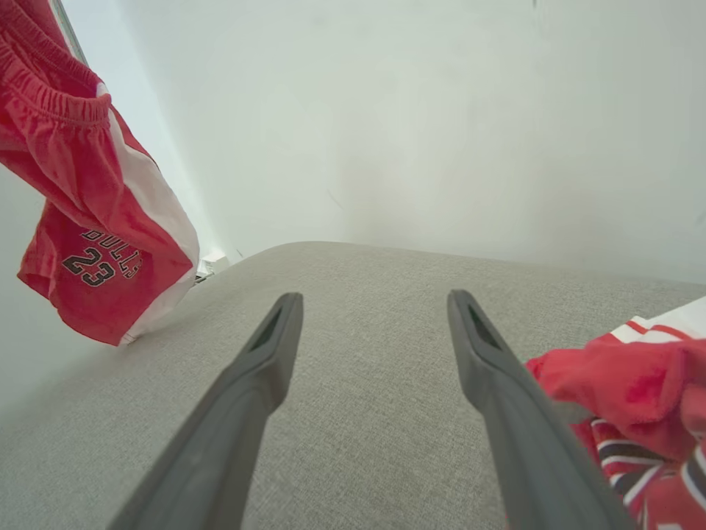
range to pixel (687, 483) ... 7.2 centimetres.
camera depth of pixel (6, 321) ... 84.7 centimetres.
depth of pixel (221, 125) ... 89.1 centimetres.
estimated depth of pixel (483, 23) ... 43.5 centimetres.
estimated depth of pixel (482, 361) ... 8.0 centimetres.
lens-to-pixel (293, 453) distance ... 19.6 centimetres.
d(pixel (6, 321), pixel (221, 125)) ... 66.0 centimetres.
